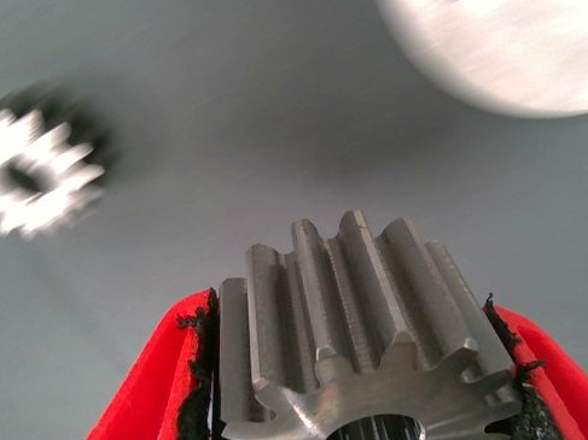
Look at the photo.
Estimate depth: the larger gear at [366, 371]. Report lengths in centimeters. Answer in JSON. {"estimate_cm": 6.9}
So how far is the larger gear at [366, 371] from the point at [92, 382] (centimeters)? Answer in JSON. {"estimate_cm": 21.7}
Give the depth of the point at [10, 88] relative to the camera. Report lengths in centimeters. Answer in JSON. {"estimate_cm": 15.1}
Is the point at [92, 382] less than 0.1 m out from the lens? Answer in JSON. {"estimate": false}
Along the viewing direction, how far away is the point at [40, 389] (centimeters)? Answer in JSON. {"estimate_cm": 24.5}
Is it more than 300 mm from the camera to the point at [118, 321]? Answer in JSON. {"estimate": false}
